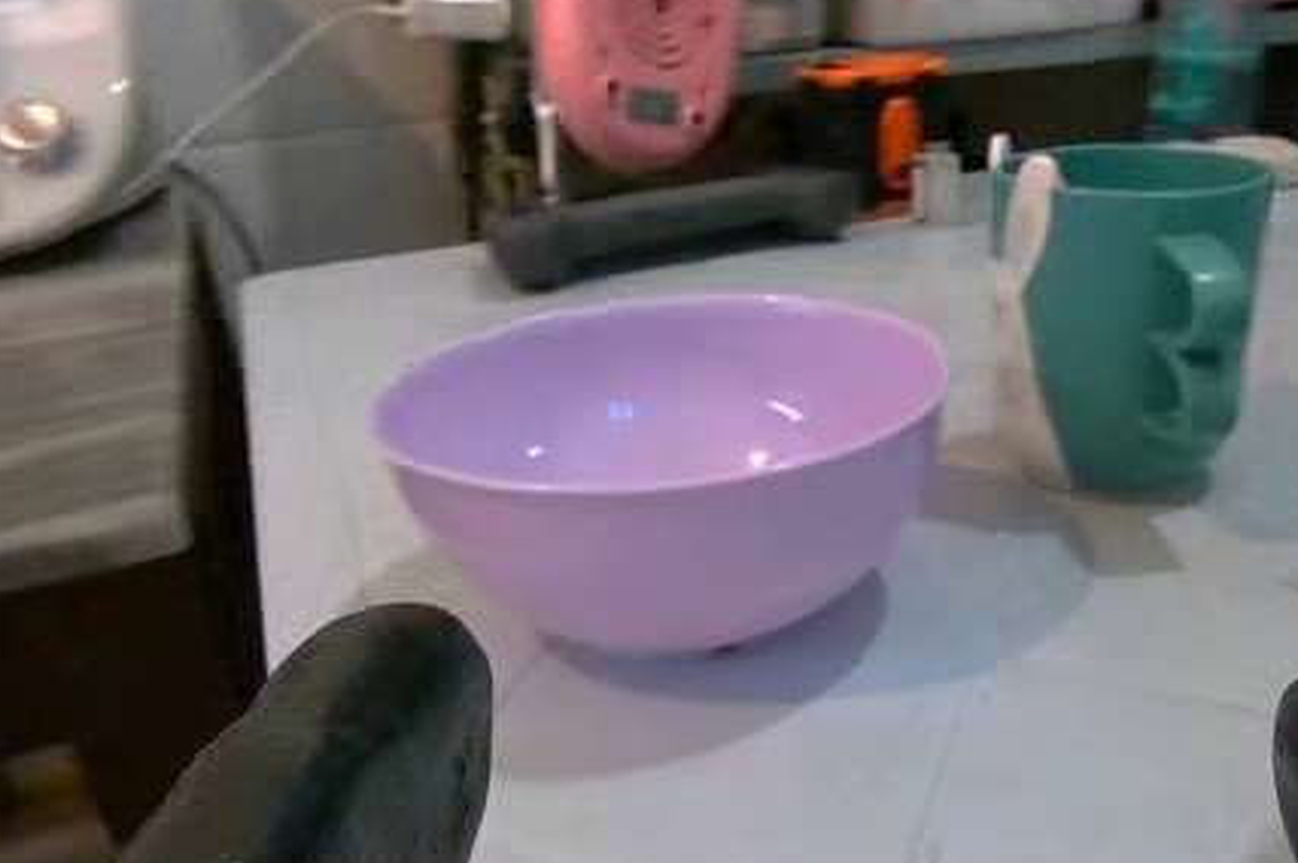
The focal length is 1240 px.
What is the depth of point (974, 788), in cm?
25.6
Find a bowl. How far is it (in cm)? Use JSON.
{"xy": [664, 496], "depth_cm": 24.5}
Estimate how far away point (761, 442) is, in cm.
35.2
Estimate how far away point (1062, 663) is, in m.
0.30
